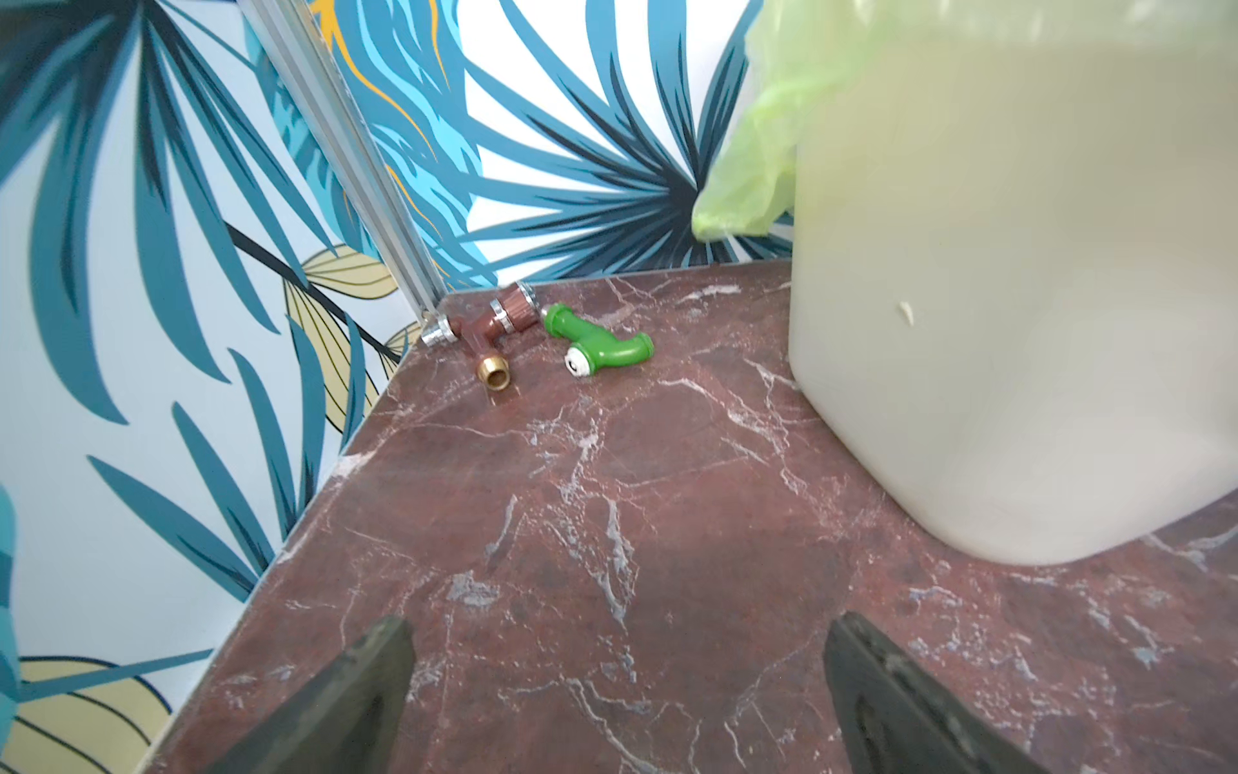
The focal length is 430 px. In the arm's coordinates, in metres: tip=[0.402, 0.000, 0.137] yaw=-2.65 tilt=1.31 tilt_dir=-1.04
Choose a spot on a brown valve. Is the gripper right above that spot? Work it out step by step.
Brown valve: pixel (513, 315)
Going straight down, the gripper lands at: (658, 757)
Offset right in the image ≈ -0.105 m
Offset up in the image ≈ 0.281 m
Image right, in the arm's axes = (cos(yaw), sin(yaw)) = (cos(-2.65), sin(-2.65)) = (-0.882, -0.472)
Image up, in the arm's axes = (-sin(yaw), cos(yaw)) = (0.472, -0.882)
Move = offset right * image right + offset up * image up = -0.105 * (-0.882, -0.472) + 0.281 * (0.472, -0.882) = (0.225, -0.198) m
Goal = tip + move = (0.402, 0.000) + (0.225, -0.198) = (0.627, -0.198) m
Length of the move = sqrt(0.225^2 + (-0.198)^2) = 0.300 m
Lined up (within 0.02 m)? 0.300 >= 0.02, so no
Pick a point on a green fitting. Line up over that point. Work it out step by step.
Green fitting: pixel (595, 350)
Going straight down, the gripper lands at: (658, 757)
Offset right in the image ≈ -0.031 m
Offset up in the image ≈ 0.226 m
Image right, in the arm's axes = (cos(yaw), sin(yaw)) = (cos(-2.65), sin(-2.65)) = (-0.882, -0.472)
Image up, in the arm's axes = (-sin(yaw), cos(yaw)) = (0.472, -0.882)
Move = offset right * image right + offset up * image up = -0.031 * (-0.882, -0.472) + 0.226 * (0.472, -0.882) = (0.134, -0.185) m
Goal = tip + move = (0.402, 0.000) + (0.134, -0.185) = (0.536, -0.185) m
Length of the move = sqrt(0.134^2 + (-0.185)^2) = 0.228 m
Lined up to begin with (within 0.02 m)? 0.228 >= 0.02, so no
